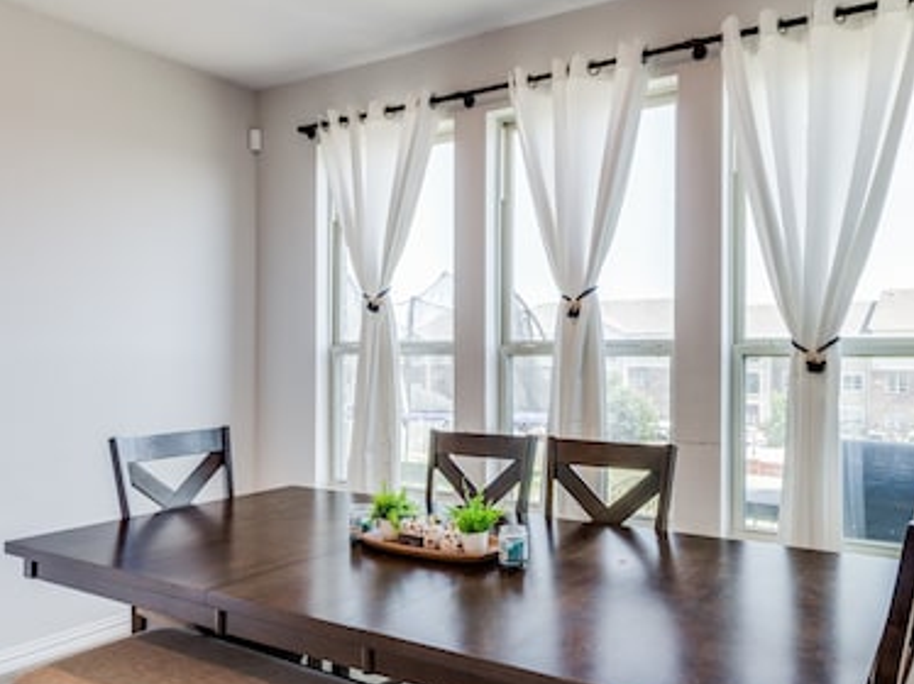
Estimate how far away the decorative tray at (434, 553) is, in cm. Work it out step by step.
Opposite edges: (354, 544), (496, 559)
Actual size ≈ 37.0 cm
Size in pixels = sqrt((496 - 354)^2 + (559 - 544)^2) = 143 px
Focal length ≈ 730 px
Depth = focal length * actual size / size in pixels = 730 * 37.0 / 143 = 188.9 cm
